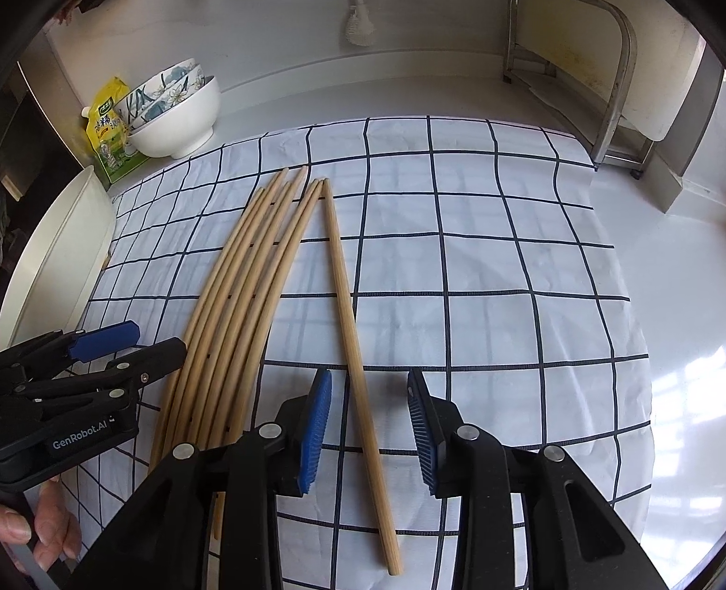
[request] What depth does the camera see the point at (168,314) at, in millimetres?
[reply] 170 mm.
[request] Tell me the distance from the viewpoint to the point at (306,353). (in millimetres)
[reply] 142 mm.
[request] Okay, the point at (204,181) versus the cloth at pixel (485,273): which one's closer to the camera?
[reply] The cloth at pixel (485,273).
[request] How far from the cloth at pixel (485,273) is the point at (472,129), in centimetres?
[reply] 11.5 cm.
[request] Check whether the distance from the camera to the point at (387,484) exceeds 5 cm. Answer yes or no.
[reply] Yes.
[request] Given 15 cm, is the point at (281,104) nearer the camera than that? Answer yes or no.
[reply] No.
